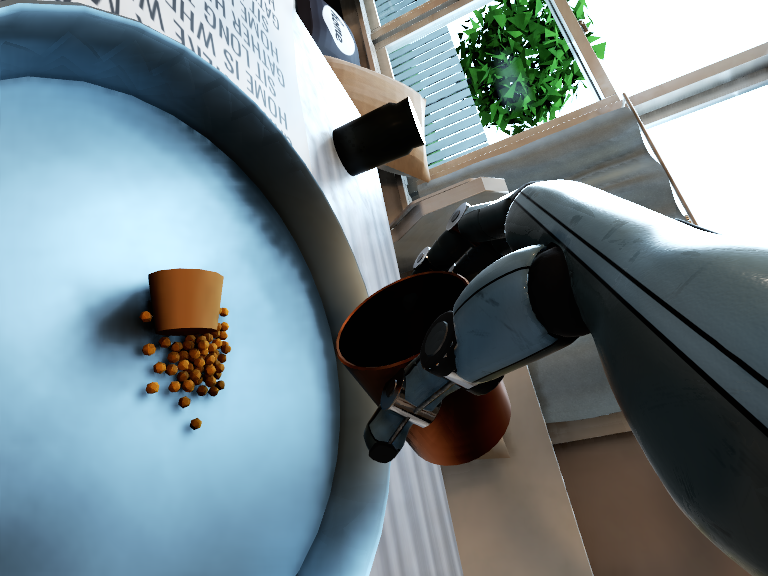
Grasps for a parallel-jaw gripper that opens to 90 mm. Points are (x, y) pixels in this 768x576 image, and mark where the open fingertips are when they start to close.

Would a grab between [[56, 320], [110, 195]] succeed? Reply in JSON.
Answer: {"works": false, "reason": "misses"}

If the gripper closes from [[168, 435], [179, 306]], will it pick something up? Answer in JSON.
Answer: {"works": false, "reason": "finger_hits_object"}

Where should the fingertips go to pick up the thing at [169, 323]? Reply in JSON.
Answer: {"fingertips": [[167, 373], [168, 254]]}

